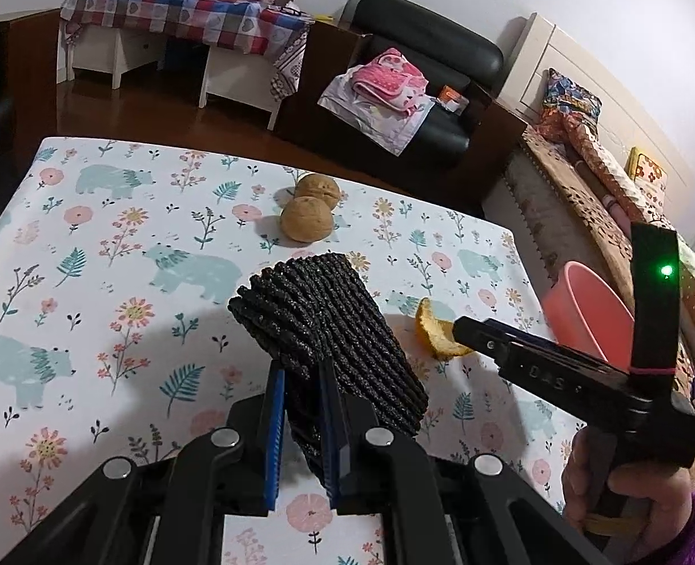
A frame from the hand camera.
the spot at 386,419 z distance from camera = 0.135 metres
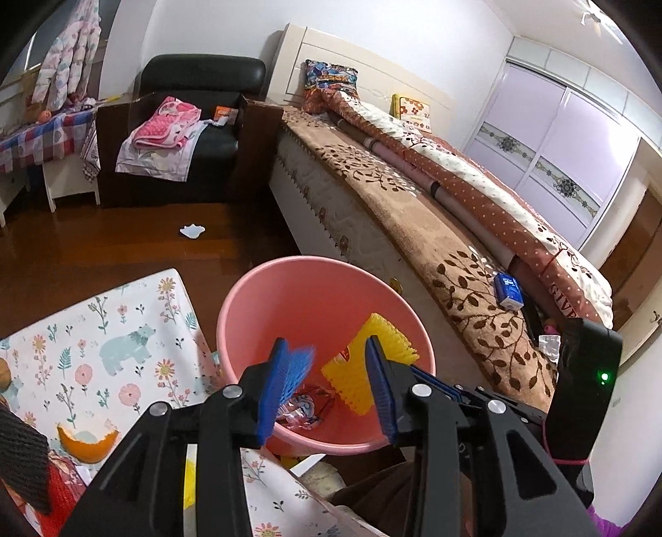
the spot at 464,265 z distance from camera = 0.472 metres
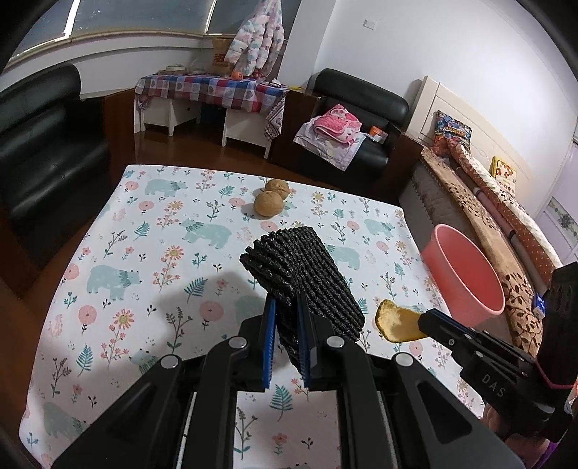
the spot at 243,270 z distance from camera = 0.232 metres
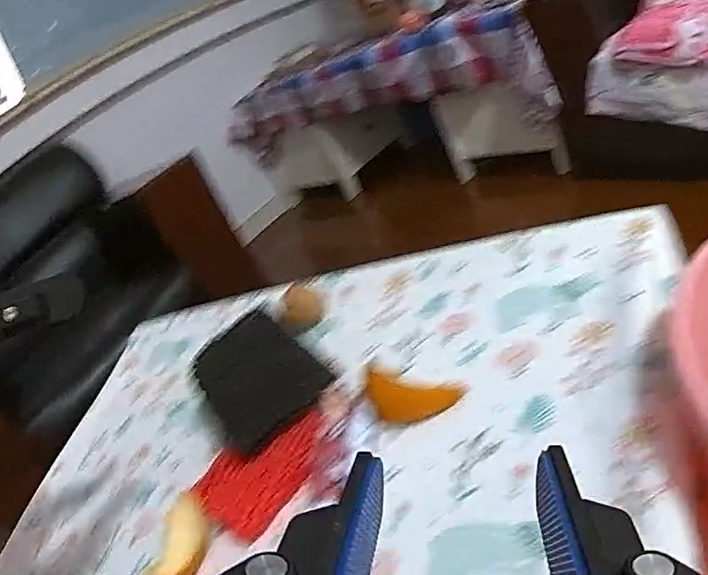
the spot at 316,264 z distance from camera = 1.793 metres
